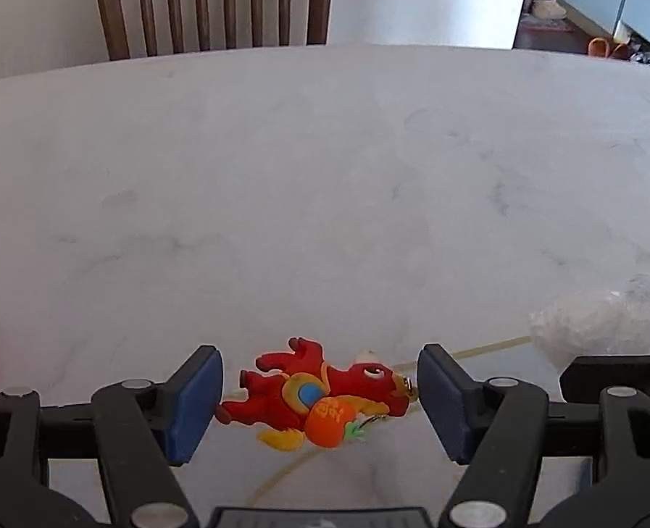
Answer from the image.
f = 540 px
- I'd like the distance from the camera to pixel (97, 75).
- Approximately 38.4 cm.
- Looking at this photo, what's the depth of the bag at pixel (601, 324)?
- Approximately 15.3 cm.
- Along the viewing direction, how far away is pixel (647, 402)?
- Approximately 8.7 cm.
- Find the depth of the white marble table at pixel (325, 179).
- Approximately 31.4 cm.
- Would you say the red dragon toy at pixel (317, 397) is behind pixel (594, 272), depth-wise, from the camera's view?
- No.
